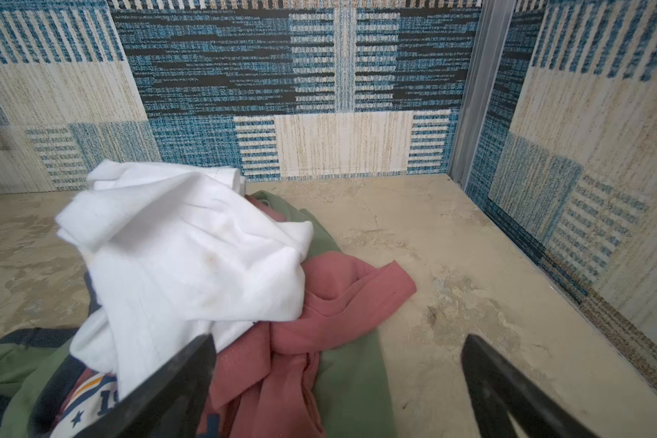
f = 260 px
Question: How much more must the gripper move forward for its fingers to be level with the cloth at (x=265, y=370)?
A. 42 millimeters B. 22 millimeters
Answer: A

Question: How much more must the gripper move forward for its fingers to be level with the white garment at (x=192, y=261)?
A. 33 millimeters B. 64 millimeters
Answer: B

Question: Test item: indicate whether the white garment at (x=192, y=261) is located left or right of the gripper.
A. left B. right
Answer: A

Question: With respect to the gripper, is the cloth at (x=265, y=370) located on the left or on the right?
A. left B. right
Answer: A

